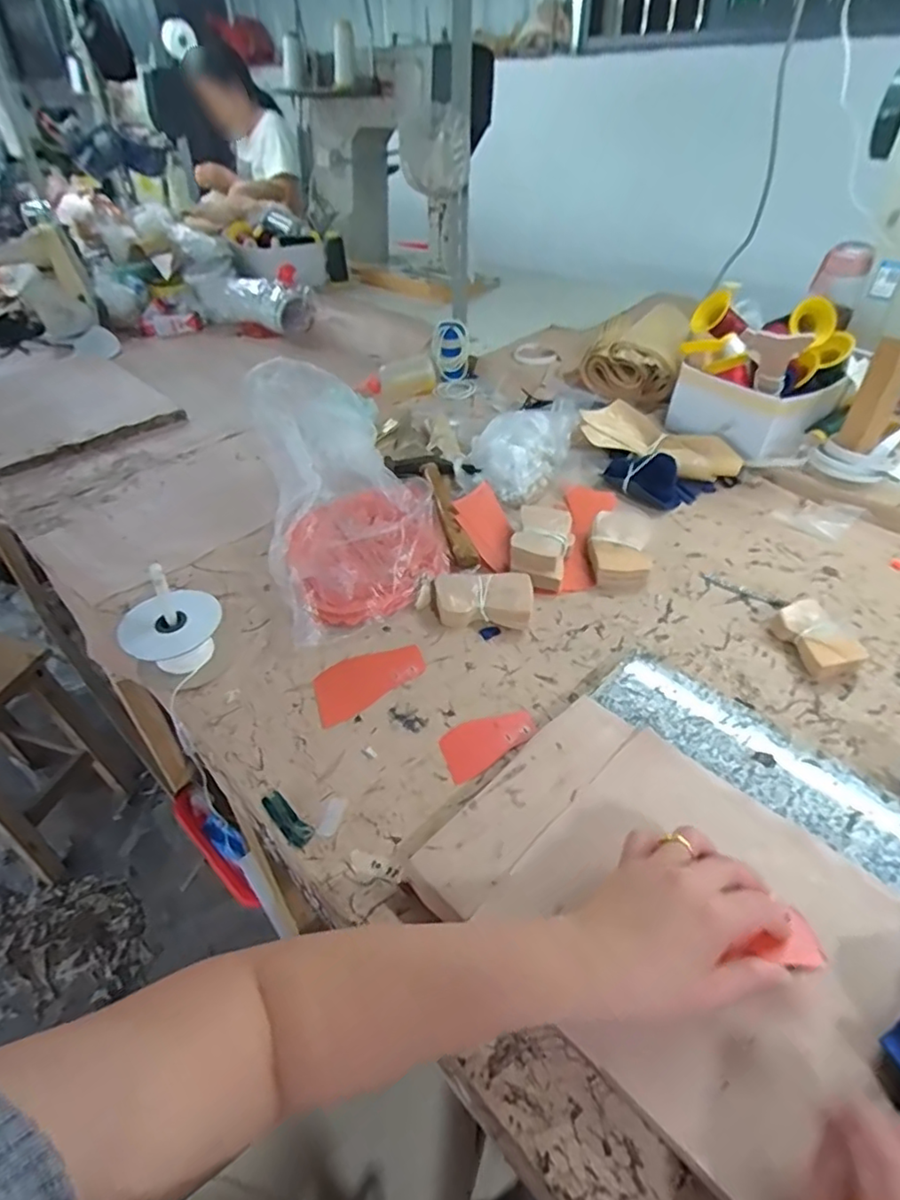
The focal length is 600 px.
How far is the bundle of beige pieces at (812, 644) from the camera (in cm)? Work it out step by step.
Opposite edges: (787, 605), (846, 673)
True size: about 8.8 cm
Apparent size = sqrt((846 - 787)^2 + (673 - 605)^2) = 90 px
Distance from the camera = focal length * true size / apparent size = 600 * 8.8 / 90 = 58.7 cm
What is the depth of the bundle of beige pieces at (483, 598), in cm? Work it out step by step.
Opposite edges: (434, 601), (534, 601)
True size: about 10.7 cm
Apparent size = 534 - 434 = 100 px
Distance from the camera = focal length * true size / apparent size = 600 * 10.7 / 100 = 64.2 cm
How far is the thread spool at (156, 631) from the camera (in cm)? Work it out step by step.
Opposite edges: (117, 629), (218, 629)
True size: about 9.9 cm
Apparent size = 218 - 117 = 101 px
Distance from the camera = focal length * true size / apparent size = 600 * 9.9 / 101 = 58.8 cm
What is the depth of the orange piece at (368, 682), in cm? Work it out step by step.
Opposite edges: (317, 706), (422, 653)
True size: about 11.4 cm
Apparent size = sqrt((422 - 317)^2 + (706 - 653)^2) = 118 px
Distance from the camera = focal length * true size / apparent size = 600 * 11.4 / 118 = 58.0 cm
